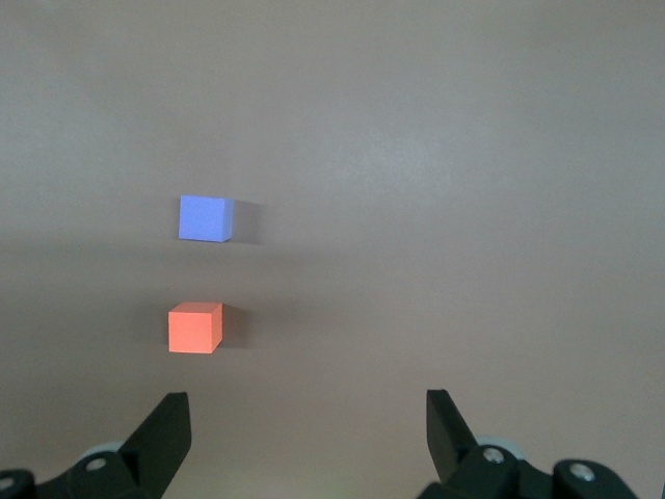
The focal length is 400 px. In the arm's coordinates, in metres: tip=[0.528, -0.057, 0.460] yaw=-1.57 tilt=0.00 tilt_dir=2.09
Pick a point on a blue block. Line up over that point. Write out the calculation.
Blue block: at (206, 217)
Going straight down, the gripper lands at: (326, 254)
Gap right in the picture ≈ -0.164 m
Gap up in the picture ≈ 0.061 m
Picture right, in the arm's axes = (cos(yaw), sin(yaw)) = (cos(-1.57), sin(-1.57)) = (0.001, -1.000)
Picture up, in the arm's axes = (-sin(yaw), cos(yaw)) = (1.000, 0.001)
Move = gap right * picture right + gap up * picture up = -0.164 * (0.001, -1.000) + 0.061 * (1.000, 0.001) = (0.061, 0.164) m
Target = tip + move = (0.528, -0.057) + (0.061, 0.164) = (0.589, 0.107) m
Distance to move = sqrt(0.061^2 + 0.164^2) = 0.175 m
Lined up before the move (within 0.02 m)? 0.175 >= 0.02, so no
